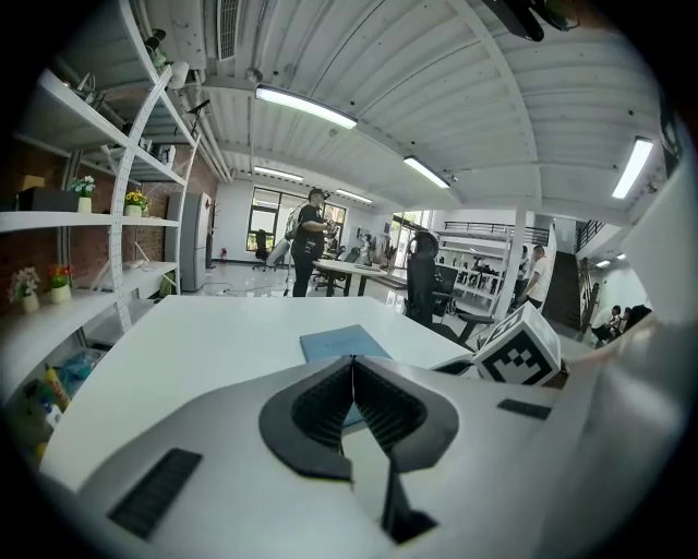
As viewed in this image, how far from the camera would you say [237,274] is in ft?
11.35

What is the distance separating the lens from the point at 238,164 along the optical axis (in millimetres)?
3461

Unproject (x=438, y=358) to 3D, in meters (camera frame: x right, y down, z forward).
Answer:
(0.216, 0.197, 0.349)

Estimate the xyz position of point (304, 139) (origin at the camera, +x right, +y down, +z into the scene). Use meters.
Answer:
(-0.838, -2.563, 2.466)

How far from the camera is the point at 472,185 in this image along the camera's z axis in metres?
2.77

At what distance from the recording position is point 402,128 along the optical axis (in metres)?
1.84

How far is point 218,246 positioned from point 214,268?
102.4cm

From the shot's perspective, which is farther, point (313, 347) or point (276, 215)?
point (276, 215)

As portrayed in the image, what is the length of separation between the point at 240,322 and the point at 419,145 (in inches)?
126.01

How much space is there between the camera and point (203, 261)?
222.1cm

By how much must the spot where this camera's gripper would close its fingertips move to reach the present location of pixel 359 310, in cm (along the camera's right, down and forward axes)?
(2.6, 6.9, 48.9)

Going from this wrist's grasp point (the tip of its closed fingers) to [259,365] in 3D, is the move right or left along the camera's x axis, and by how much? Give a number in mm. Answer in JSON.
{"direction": "left", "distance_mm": 169}

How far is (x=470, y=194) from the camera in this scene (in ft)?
10.48

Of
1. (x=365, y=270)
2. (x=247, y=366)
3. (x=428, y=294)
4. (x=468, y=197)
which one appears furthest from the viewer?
(x=468, y=197)

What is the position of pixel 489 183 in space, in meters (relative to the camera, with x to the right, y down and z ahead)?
(2.819, -1.903, 2.487)

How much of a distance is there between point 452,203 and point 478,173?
4.566 ft

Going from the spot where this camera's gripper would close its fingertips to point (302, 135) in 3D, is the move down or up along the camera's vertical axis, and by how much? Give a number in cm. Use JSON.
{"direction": "up", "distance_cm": 260.4}

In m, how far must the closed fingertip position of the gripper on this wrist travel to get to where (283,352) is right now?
0.26

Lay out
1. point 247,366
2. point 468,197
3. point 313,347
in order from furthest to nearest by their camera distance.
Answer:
1. point 468,197
2. point 313,347
3. point 247,366

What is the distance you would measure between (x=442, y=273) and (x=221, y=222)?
18.862 feet

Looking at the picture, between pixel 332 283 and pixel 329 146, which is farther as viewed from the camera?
pixel 329 146

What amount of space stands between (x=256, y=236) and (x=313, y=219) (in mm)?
3362

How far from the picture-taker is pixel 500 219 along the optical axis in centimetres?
349.2

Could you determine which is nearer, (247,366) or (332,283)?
(247,366)

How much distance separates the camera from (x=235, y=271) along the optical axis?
3717 millimetres

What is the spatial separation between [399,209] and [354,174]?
5.520 feet

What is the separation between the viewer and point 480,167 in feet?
6.95
